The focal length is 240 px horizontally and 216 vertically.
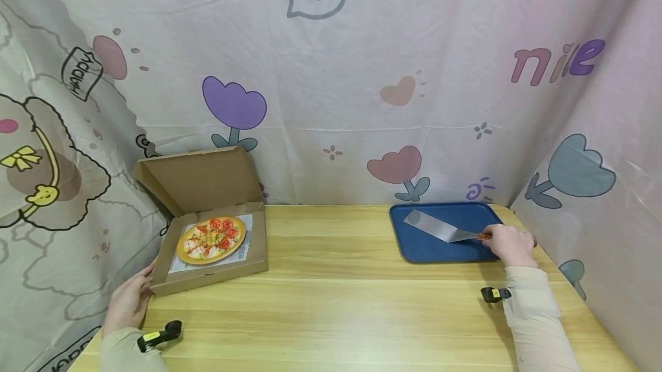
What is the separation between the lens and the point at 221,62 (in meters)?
0.491

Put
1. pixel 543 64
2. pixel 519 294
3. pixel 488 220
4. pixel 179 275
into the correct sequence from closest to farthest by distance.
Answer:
1. pixel 519 294
2. pixel 543 64
3. pixel 179 275
4. pixel 488 220

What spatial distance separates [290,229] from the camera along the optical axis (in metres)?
0.678

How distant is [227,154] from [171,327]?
416 millimetres

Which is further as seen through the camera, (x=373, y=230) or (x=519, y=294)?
(x=373, y=230)

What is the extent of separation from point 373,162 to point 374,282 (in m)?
0.331

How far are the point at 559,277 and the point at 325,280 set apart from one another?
0.535m

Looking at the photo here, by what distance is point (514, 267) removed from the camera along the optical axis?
17.67 inches

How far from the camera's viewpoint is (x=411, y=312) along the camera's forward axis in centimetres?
48.7

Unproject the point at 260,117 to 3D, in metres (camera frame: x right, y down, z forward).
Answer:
(-0.184, -0.179, 0.572)

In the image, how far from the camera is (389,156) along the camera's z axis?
2.095 feet

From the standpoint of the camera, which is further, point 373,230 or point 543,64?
point 373,230

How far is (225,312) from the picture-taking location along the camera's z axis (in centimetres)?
50.6

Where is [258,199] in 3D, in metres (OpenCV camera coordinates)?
(-0.250, 0.051, 0.762)

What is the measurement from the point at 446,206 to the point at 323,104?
0.521 meters

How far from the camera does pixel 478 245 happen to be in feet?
2.032

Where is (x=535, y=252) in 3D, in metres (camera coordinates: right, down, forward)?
(0.490, 0.187, 0.595)

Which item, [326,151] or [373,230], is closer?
[326,151]

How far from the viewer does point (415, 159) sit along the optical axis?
0.654m

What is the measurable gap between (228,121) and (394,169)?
45.2cm

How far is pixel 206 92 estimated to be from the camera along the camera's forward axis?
53.8 cm

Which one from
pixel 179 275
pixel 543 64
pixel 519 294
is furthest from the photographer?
pixel 179 275

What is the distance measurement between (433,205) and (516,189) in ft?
0.784
